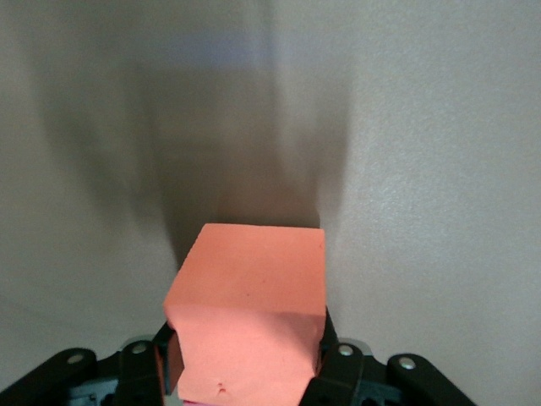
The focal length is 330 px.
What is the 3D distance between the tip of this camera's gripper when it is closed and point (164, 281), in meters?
0.065

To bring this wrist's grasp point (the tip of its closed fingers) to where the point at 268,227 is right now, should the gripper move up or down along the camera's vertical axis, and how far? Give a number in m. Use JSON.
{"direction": "up", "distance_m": 0.052}

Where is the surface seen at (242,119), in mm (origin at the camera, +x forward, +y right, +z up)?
(150, -14, 40)

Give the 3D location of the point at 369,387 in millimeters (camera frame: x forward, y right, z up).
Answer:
(104, 31, -58)

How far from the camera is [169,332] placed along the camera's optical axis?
0.418ft

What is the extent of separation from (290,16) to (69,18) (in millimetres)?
94

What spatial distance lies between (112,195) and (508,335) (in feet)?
0.774

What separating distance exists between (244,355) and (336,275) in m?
0.075

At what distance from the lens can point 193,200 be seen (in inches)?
6.70

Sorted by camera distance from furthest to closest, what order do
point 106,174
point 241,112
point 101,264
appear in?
point 101,264 → point 106,174 → point 241,112

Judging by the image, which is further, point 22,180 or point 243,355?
point 22,180

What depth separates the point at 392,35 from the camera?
0.428ft

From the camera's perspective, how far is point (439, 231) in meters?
0.165

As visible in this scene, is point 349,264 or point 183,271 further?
point 349,264

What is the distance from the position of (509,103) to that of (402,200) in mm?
59

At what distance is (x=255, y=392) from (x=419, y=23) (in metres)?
0.164

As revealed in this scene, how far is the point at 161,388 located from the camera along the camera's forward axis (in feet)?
0.288

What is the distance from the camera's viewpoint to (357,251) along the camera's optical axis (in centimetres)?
17.4

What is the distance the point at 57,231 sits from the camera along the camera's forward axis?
18.7 cm

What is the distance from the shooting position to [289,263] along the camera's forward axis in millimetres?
138

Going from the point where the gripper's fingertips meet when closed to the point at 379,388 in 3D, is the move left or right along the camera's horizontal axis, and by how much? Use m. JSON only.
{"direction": "right", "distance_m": 0.044}

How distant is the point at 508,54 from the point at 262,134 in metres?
0.105

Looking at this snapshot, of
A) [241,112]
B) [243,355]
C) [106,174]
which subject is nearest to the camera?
[243,355]

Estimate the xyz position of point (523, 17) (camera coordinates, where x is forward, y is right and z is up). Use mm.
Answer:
(124, 95, 72)

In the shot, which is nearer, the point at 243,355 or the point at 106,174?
the point at 243,355

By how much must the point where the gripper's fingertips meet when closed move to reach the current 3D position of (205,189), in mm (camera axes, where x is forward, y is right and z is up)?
(3, -24, 71)

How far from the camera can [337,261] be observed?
178 mm
